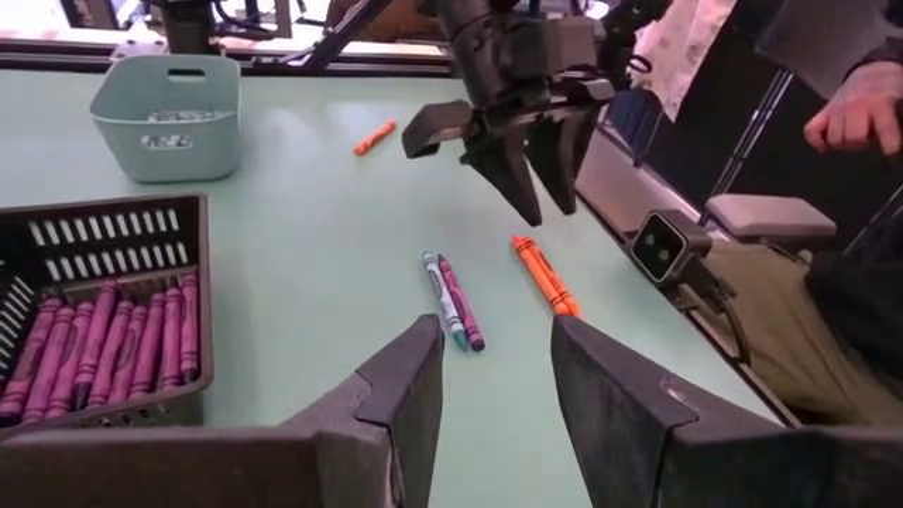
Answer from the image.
How much reach is still needed along the approach axis to get level with the orange crayon at (374, 138)? Reply in plain English.
Answer:
About 41.7 centimeters, forward only.
What's the z-distance of the slim pink-purple crayon at (33, 352) from the camera? Reply in plain English.
Answer:
It's about 23.1 centimeters away.
The orange crayon at (374, 138): left or right of the hand? Reply in plain English.
Answer:
Left, I think.
tell me up or down in the wrist image to point at the slim pink-purple crayon at (33, 352)
Reply in plain English.
Answer:
Move the hand down.
What direction, left or right, puts the gripper in line with the slim pink-purple crayon at (33, 352)? Reply in plain English.
Answer:
left
How far are the tips of the gripper jaws from the purple crayon at (474, 337)? Reply in plain English.
Answer:
Roughly 19.7 centimeters.
